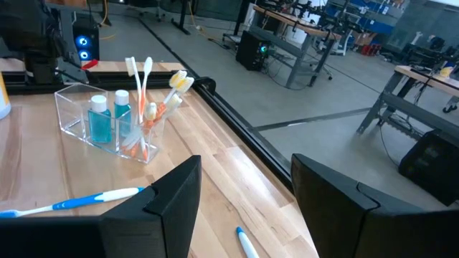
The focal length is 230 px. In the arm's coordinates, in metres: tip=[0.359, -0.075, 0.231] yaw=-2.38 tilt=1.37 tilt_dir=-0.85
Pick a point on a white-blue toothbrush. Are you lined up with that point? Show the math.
White-blue toothbrush: pixel (107, 196)
Where the gripper would land if lowered straight down: below the picture
Gap right in the picture ≈ -0.141 m
Gap up in the picture ≈ 0.150 m
Picture right, in the arm's axes = (cos(yaw), sin(yaw)) = (cos(-2.38), sin(-2.38)) = (-0.724, -0.690)
Picture up, in the arm's axes = (-sin(yaw), cos(yaw)) = (0.690, -0.724)
Move = gap right × picture right + gap up × picture up = -0.141 × (-0.724, -0.690) + 0.150 × (0.690, -0.724) = (0.206, -0.011) m
Target = tip + move = (0.359, -0.075) + (0.206, -0.011) = (0.565, -0.086) m
Distance to move = √(0.206² + (-0.011)²) = 0.206 m
Lined up (within 0.02 m)? 0.206 ≥ 0.02, so no
